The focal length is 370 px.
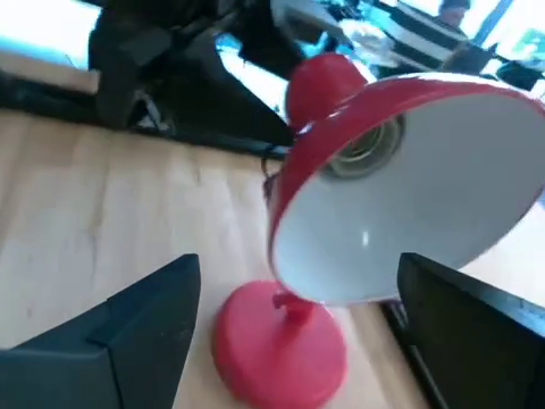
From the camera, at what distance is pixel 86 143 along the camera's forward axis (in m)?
0.53

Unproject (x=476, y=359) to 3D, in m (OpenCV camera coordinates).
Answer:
(0.041, 0.031, 0.073)

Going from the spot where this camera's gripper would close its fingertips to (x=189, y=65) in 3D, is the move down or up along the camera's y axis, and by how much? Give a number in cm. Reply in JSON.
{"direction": "up", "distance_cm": 9.3}

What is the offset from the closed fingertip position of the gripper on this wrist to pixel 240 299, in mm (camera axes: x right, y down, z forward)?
(-43, 82, 279)

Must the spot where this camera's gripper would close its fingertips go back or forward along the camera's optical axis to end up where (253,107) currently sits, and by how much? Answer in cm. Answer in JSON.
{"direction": "forward", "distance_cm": 10.4}

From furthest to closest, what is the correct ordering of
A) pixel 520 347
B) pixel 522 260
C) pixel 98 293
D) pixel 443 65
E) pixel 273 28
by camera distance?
pixel 443 65 → pixel 522 260 → pixel 98 293 → pixel 273 28 → pixel 520 347

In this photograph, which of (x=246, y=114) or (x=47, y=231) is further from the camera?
(x=47, y=231)

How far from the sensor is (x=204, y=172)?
587mm

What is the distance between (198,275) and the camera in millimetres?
103

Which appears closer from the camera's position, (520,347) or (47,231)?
(520,347)

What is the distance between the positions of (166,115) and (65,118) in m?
0.42

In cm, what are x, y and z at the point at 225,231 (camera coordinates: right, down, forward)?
(-6.5, 3.7, 50.2)

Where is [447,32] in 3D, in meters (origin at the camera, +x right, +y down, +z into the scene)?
(0.994, -0.976, 2.079)

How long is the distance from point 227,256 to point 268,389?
18.2cm

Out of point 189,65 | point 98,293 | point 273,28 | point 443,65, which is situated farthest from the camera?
point 443,65

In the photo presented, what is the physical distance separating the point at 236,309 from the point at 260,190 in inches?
10.35

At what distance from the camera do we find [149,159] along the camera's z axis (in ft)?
1.83

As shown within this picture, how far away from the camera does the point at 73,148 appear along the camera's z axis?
51.3 cm

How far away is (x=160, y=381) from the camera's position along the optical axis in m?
0.08

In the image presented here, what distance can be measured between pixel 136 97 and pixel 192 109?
0.04 m

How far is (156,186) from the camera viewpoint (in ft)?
1.70

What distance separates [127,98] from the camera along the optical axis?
0.18 meters

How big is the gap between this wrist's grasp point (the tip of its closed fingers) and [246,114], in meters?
0.13

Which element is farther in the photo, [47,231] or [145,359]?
[47,231]

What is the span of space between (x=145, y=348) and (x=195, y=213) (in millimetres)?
447

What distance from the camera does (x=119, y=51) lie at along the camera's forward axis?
167 mm

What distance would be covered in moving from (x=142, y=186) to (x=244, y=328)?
257 millimetres
